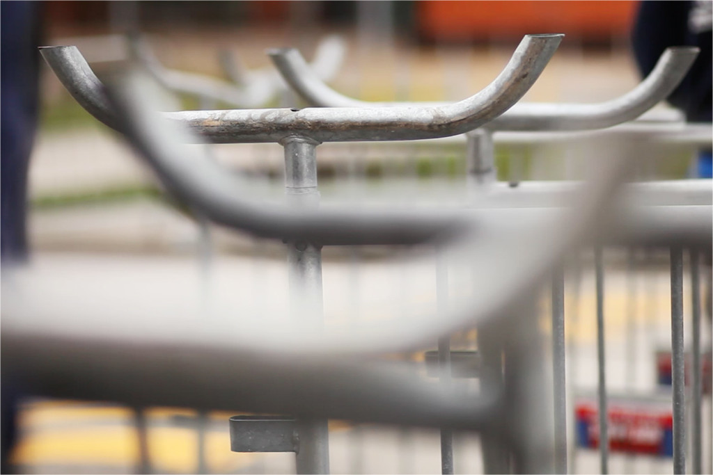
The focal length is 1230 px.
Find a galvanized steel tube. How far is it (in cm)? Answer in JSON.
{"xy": [518, 114], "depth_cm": 169.7}
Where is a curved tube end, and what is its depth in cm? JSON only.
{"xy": [79, 81], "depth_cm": 124.5}
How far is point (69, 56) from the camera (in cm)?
124.9
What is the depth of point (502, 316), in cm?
99.7
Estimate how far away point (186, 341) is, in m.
0.962
